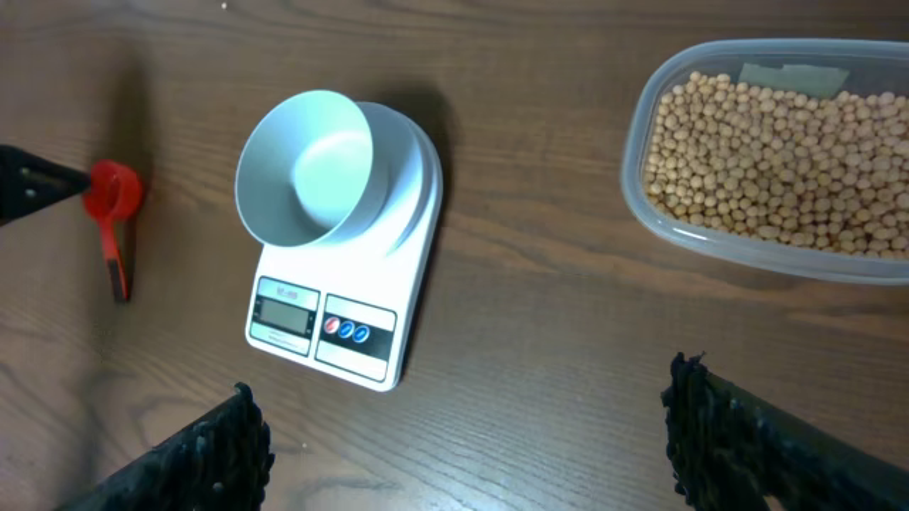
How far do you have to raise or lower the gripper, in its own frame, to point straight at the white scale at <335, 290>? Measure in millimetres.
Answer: Down: 110 mm.
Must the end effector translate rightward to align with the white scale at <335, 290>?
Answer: No.
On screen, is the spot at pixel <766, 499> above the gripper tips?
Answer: No.
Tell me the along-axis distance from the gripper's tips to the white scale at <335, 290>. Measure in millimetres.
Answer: 252 mm.
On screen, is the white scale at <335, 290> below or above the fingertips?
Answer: Above.
